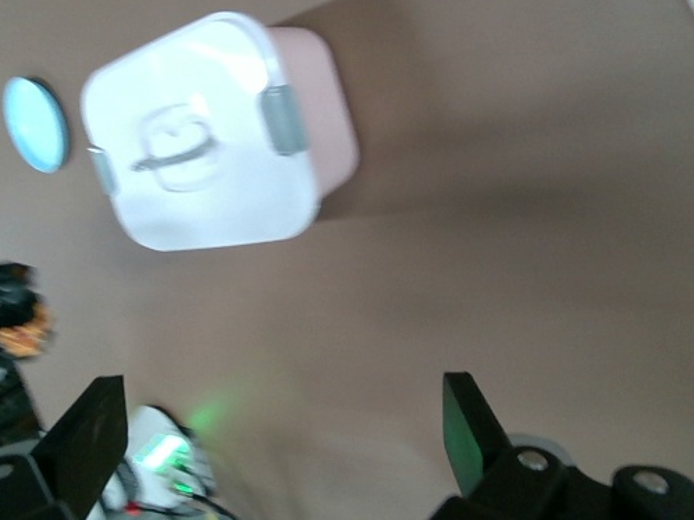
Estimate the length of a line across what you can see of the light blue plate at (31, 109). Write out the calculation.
Physical size ≈ 19.0 cm
Edge pixels: (13, 78), (58, 169)
Size in pixels = √((58 − 13)² + (169 − 78)²) = 102 px
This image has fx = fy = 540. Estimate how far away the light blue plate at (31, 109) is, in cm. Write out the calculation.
Distance = focal length × physical size / size in pixels = 540 × 19.0 / 102 = 100.6 cm
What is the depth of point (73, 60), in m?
0.931
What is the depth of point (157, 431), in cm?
111.0
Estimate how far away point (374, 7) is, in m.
0.590
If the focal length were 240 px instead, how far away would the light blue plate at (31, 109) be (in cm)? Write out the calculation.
Distance = focal length × physical size / size in pixels = 240 × 19.0 / 102 = 44.7 cm
